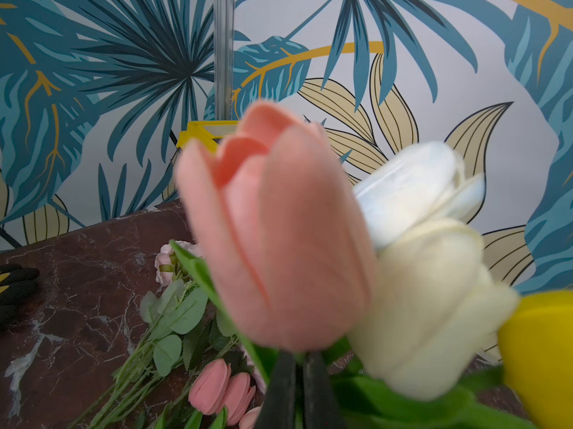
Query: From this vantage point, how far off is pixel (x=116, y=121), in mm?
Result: 513
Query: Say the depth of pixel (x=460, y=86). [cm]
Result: 33.7
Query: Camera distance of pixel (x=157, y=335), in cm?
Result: 25.9
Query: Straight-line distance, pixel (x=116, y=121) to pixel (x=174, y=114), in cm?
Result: 12.3
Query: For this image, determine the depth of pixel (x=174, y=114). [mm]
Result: 595
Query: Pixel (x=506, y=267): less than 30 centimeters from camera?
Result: no
